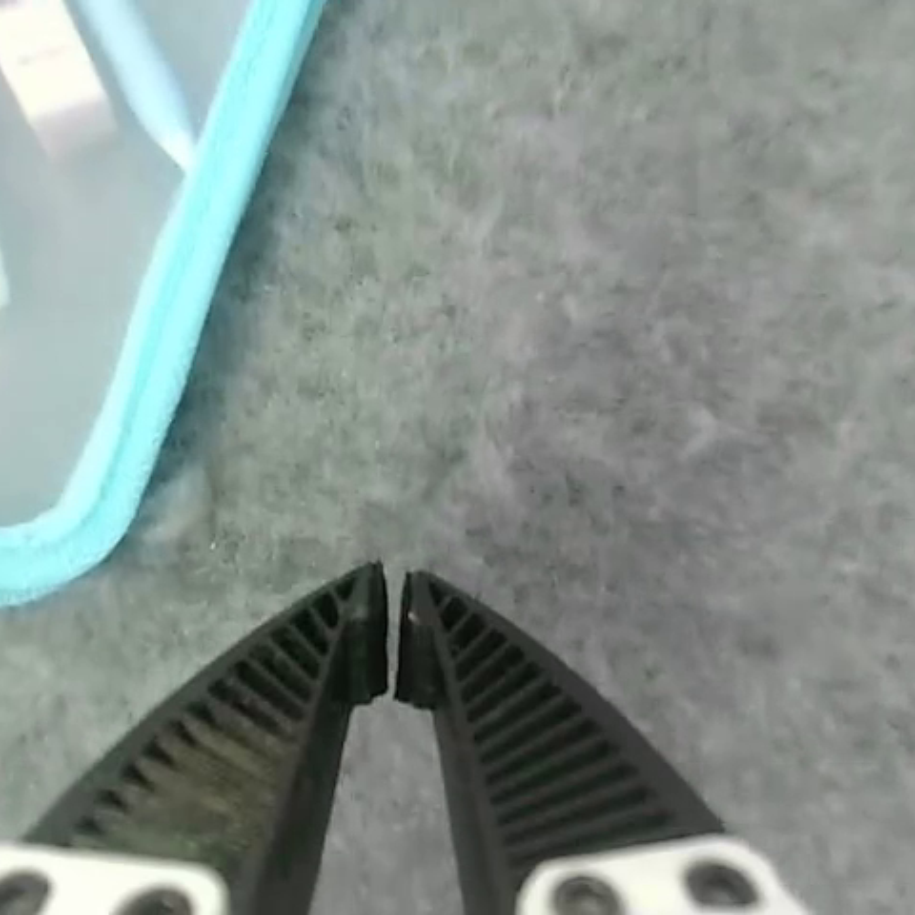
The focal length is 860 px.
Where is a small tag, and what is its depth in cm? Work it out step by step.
Pixel: (35, 42)
Edges: (8, 83), (83, 46)
Size in pixels = sqrt((83 - 8)^2 + (83 - 46)^2) = 84 px
True size: about 1.8 cm
Depth = focal length * true size / size in pixels = 860 * 1.8 / 84 = 18.4 cm
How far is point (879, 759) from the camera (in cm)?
20.1
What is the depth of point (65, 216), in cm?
18.1
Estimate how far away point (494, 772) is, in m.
0.09
